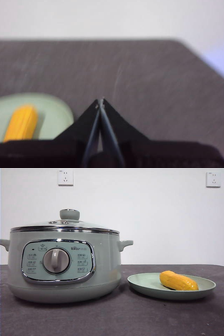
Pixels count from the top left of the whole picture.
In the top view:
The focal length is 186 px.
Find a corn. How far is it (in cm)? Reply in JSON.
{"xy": [22, 123], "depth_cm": 29.7}
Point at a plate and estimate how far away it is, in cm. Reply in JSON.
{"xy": [53, 112], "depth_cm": 36.5}
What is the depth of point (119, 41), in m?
0.789
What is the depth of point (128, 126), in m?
0.093
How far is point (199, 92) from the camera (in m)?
0.444
